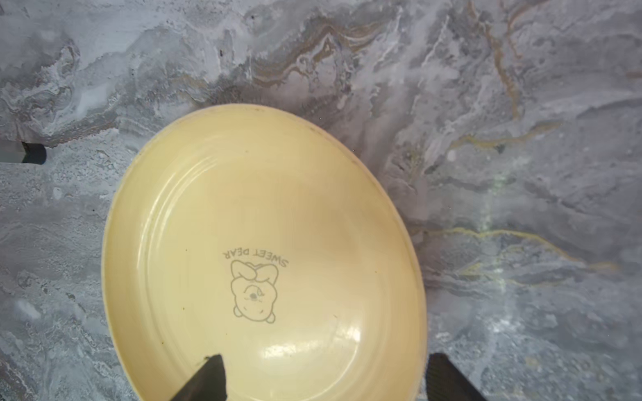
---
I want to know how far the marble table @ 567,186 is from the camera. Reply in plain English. Around 12.4 centimetres.
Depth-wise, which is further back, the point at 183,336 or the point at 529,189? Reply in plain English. The point at 183,336, by depth.
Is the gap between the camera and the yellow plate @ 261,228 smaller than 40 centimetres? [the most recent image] Yep
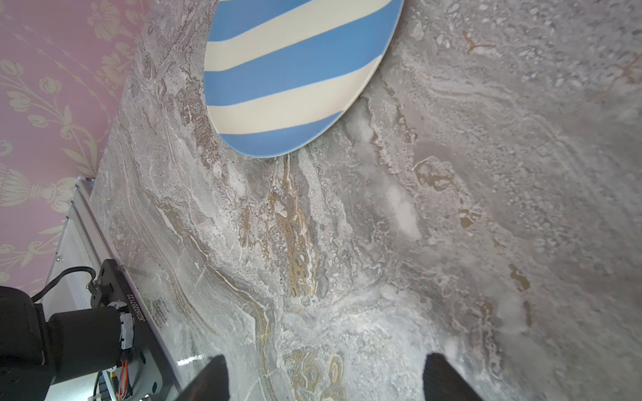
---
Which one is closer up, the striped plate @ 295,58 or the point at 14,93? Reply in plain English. The striped plate @ 295,58 is the nearer one.
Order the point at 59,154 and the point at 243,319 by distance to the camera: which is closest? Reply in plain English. the point at 243,319
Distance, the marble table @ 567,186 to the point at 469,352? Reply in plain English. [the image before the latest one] It's about 8.8 centimetres.
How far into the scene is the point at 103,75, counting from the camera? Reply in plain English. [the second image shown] Maybe 46.1 centimetres.
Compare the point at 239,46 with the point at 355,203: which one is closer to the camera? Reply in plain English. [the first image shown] The closer one is the point at 355,203.
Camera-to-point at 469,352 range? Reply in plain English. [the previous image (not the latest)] The depth is 13.9 centimetres.
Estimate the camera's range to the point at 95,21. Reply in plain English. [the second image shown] About 42.9 centimetres from the camera.
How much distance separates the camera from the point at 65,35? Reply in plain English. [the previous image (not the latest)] It's about 21.8 centimetres away.
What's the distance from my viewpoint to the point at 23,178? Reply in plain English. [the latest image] The depth is 44.3 centimetres.
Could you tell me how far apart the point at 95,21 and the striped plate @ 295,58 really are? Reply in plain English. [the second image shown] Just about 40.6 centimetres.
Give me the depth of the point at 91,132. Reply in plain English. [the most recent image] About 48.1 centimetres.
